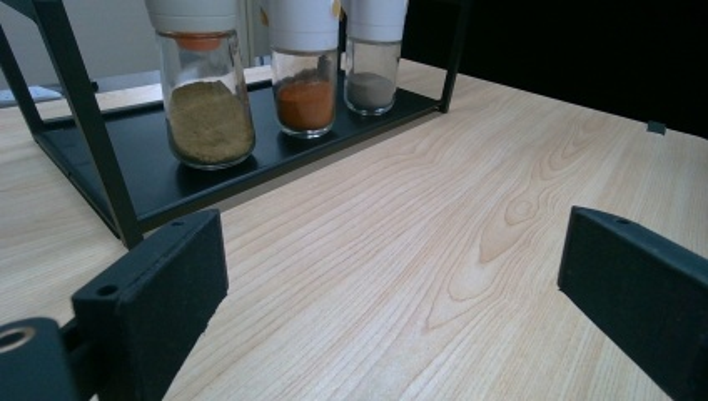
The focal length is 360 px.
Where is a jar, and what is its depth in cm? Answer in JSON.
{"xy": [204, 92], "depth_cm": 26.2}
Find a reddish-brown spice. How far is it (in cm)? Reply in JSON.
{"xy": [306, 97], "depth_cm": 34.1}
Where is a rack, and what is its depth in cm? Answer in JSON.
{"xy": [107, 147], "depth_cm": 19.2}
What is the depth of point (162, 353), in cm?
6.6
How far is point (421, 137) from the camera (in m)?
0.41
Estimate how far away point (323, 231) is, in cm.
26.2
